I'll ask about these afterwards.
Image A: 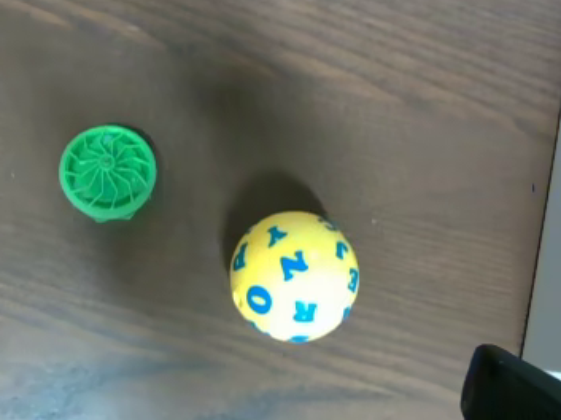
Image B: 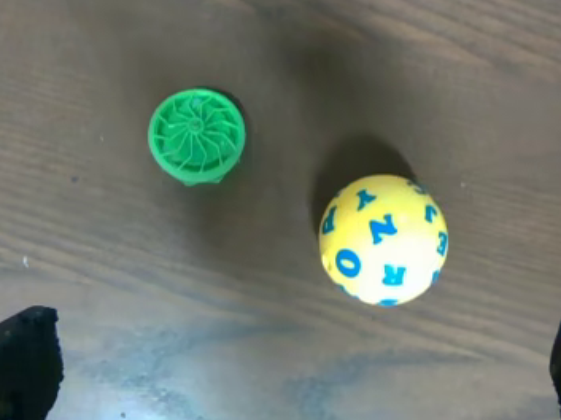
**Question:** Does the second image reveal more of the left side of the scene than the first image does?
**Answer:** yes

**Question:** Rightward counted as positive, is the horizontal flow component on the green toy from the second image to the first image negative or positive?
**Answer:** negative

